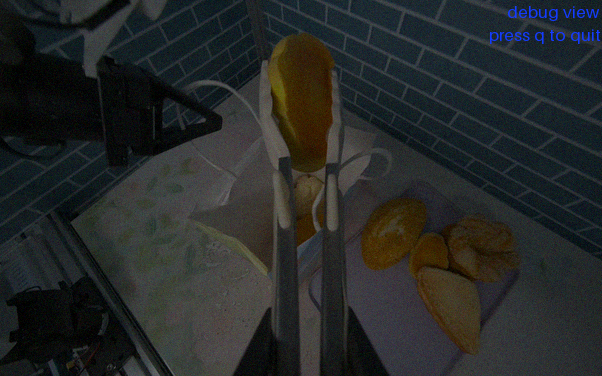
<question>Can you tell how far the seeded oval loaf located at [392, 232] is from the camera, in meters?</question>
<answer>0.419 m</answer>
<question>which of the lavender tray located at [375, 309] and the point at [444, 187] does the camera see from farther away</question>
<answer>the point at [444, 187]</answer>
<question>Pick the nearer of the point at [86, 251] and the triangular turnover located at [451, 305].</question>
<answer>the triangular turnover located at [451, 305]</answer>
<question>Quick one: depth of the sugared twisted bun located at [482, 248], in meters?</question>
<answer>0.405 m</answer>
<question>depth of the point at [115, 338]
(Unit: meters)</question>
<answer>0.409 m</answer>
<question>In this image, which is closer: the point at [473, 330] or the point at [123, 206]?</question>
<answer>the point at [473, 330]</answer>
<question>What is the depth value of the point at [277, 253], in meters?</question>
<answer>0.077 m</answer>
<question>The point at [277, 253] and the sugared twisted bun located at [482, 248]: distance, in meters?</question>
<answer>0.483 m</answer>
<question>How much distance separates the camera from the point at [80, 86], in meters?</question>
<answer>0.150 m</answer>
